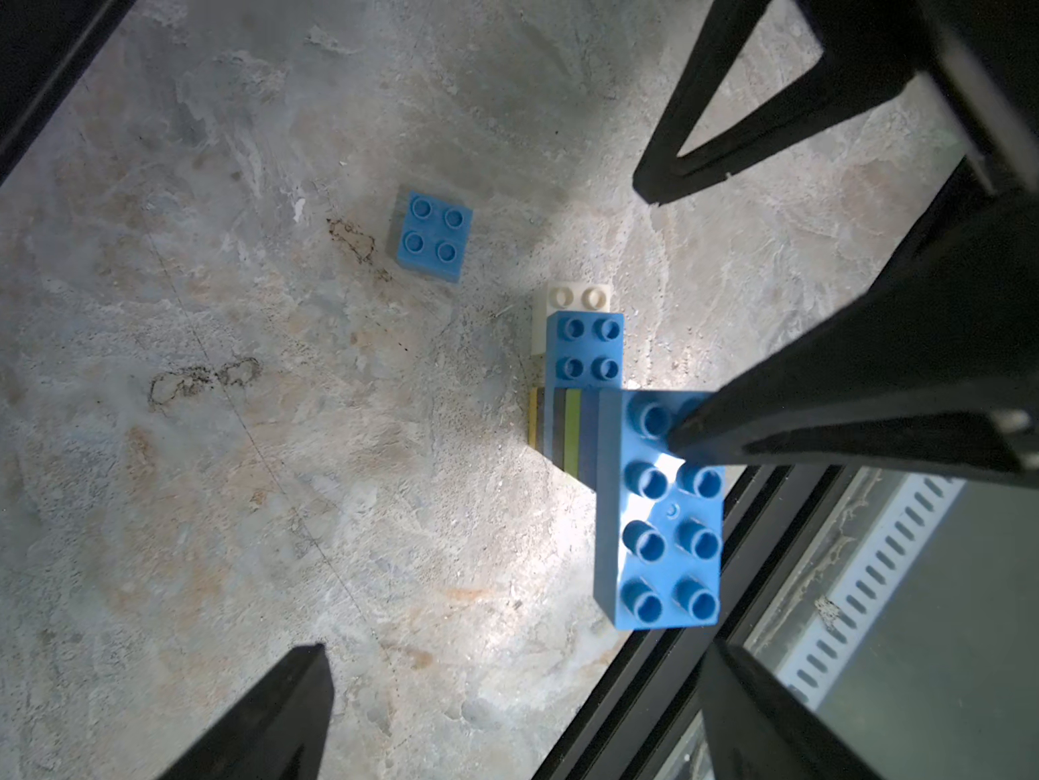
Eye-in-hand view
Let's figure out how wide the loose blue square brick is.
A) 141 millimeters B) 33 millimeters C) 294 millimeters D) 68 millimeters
B
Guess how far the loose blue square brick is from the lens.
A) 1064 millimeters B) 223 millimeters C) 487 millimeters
B
